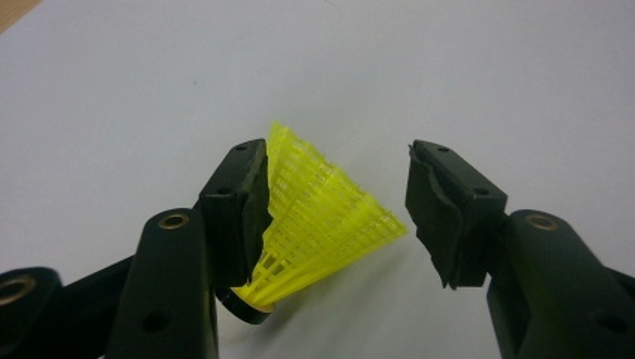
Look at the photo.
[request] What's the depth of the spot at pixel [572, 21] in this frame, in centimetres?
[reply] That's 18.1 centimetres.
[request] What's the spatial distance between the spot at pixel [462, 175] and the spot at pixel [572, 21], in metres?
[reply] Around 0.169 metres.
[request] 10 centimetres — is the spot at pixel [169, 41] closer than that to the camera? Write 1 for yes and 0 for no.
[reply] 0
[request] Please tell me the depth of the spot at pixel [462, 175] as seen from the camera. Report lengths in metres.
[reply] It's roughly 0.083 metres from the lens.
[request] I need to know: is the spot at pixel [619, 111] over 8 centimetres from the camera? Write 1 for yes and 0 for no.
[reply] 1
